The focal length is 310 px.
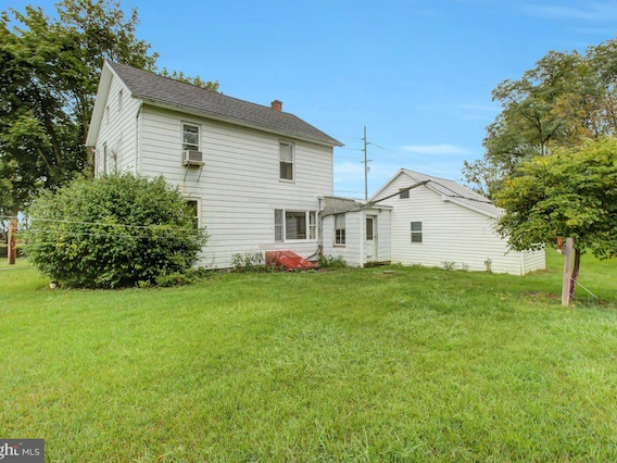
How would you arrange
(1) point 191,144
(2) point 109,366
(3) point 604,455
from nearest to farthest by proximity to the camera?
(3) point 604,455, (2) point 109,366, (1) point 191,144

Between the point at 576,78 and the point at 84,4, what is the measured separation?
97.3 ft

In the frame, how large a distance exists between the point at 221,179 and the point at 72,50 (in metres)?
14.1

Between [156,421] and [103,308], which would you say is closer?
[156,421]

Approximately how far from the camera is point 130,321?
16.3ft

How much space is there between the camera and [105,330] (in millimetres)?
4525

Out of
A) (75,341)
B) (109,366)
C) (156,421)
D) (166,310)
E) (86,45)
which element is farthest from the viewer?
(86,45)

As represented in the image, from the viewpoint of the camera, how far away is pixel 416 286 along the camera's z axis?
7496 mm

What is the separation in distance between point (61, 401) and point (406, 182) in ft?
46.1

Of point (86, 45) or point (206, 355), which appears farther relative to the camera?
point (86, 45)

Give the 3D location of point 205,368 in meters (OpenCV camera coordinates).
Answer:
(-1.06, 1.43, 3.22)

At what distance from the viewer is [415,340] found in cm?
386

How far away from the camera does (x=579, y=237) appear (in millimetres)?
5560

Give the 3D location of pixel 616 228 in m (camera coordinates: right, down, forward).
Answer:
(5.40, -0.05, 5.20)

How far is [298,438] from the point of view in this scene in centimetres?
214

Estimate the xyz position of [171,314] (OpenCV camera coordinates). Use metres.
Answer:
(-2.33, 1.42, 5.30)

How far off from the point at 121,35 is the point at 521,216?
22972mm

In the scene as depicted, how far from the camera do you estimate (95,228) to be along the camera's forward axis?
7.51 metres

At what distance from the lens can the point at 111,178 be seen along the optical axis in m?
8.30

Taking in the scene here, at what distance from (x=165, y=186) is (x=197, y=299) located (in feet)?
14.3

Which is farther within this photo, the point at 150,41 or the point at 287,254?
the point at 150,41

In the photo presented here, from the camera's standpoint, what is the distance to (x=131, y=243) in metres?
7.63

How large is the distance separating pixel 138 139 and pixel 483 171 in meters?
29.1
